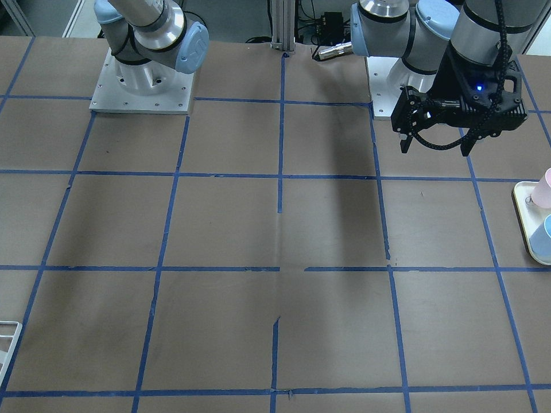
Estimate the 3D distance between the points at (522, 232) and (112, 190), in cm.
95.2
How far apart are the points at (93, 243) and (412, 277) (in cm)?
69.0
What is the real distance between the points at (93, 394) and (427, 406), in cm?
60.6
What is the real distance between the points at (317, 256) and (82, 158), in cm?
61.9
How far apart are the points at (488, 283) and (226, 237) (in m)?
0.578
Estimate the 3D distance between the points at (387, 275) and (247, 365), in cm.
33.7
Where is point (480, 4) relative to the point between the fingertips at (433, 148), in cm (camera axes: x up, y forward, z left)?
11.4, -19.9, 1.4
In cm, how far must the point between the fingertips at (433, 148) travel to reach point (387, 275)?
34.8
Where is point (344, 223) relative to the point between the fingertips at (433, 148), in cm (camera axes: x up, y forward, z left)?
-12.3, 30.9, 10.7
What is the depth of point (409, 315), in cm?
81.4
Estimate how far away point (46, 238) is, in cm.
85.9
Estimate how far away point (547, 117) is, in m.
1.103
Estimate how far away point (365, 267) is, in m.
0.861
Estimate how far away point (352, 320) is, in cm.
80.3
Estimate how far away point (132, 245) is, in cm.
86.3
